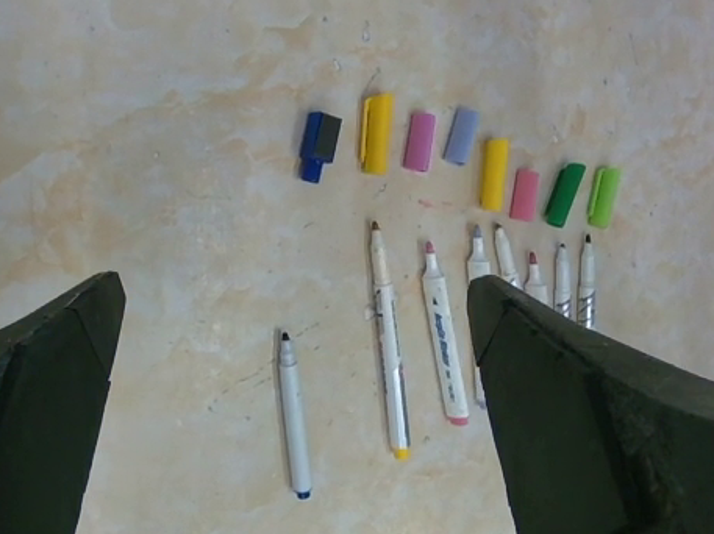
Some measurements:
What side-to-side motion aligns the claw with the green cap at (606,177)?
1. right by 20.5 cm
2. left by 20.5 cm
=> 1.
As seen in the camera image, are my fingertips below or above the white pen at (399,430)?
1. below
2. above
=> 2.
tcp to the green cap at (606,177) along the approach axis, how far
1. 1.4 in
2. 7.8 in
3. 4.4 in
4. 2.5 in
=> 2.
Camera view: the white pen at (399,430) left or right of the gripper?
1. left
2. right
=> 2.
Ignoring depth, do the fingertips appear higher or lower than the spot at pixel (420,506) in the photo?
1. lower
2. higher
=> 2.
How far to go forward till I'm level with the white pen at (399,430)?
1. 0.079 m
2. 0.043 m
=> 2.
